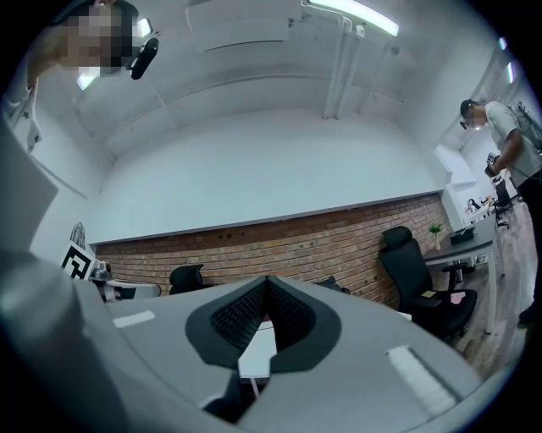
viewer distance to the point at (356, 291):
31.4 inches
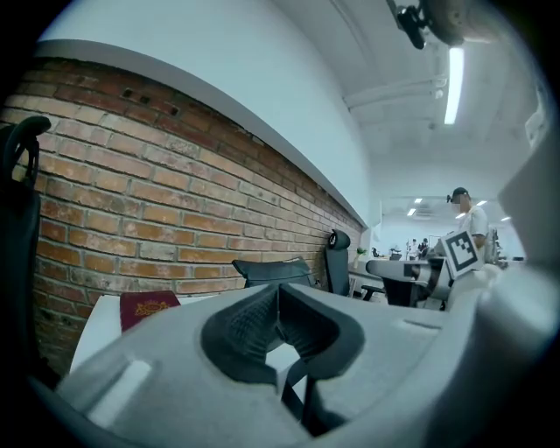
viewer distance to the point at (356, 171):
54.2 inches
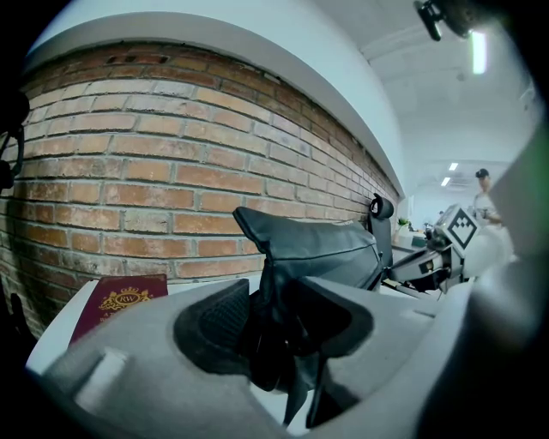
viewer distance to the point at (269, 127):
14.1 inches
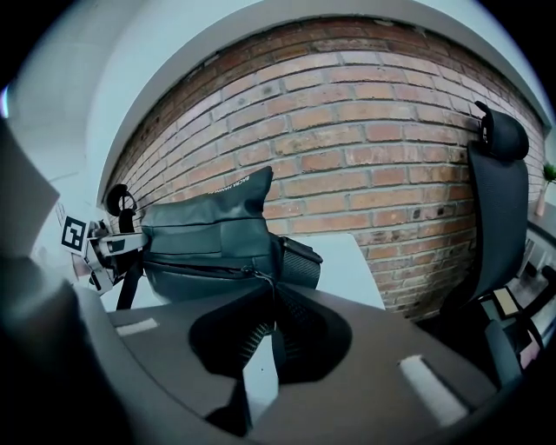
viewer distance to the point at (394, 156):
10.0 inches
